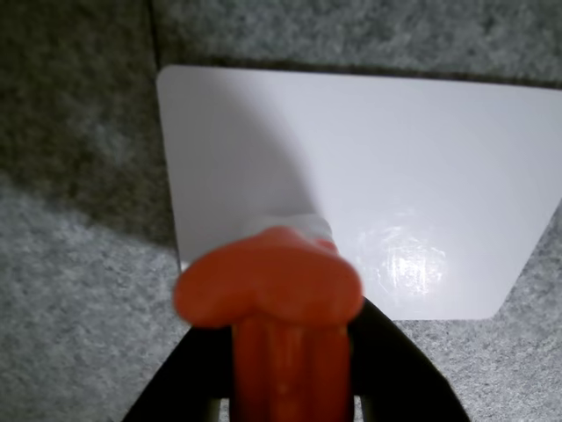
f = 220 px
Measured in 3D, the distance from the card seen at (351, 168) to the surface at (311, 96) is 39 mm.
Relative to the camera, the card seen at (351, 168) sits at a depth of 107 mm.
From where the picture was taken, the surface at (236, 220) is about 120 mm away.
